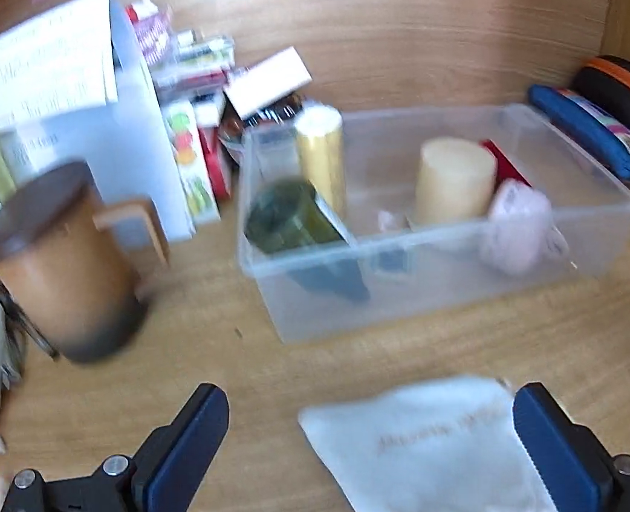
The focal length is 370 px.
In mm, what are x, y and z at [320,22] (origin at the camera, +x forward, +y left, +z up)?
(332, 3, 244)

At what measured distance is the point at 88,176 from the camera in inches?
7.38

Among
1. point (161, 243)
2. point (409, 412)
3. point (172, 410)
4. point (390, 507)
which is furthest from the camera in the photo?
point (161, 243)

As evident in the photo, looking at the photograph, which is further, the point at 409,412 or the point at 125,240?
the point at 125,240

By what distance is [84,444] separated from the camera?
0.181m

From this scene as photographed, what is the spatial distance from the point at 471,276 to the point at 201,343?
0.175 meters

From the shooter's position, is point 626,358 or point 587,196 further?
point 587,196

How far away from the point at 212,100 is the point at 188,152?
0.152 feet

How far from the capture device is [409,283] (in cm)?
20.0

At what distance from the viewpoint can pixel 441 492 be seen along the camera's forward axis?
119 millimetres

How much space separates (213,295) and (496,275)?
193mm

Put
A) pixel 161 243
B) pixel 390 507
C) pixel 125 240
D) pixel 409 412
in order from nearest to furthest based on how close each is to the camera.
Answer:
pixel 390 507, pixel 409 412, pixel 161 243, pixel 125 240

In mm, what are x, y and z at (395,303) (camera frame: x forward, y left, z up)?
(212, -47, -28)

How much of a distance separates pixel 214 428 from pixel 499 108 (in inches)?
13.13

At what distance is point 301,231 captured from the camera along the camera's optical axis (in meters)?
0.169

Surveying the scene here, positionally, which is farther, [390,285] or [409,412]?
[390,285]

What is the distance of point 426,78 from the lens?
39.1cm

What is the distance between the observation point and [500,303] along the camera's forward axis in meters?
0.227

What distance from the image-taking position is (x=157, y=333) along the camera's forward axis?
0.241 metres

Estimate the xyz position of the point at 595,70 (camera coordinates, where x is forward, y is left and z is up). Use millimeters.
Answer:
(327, -340, 249)

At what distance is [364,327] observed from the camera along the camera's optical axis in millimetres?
227

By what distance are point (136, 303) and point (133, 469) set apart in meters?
0.189

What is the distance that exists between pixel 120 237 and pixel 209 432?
26.8cm
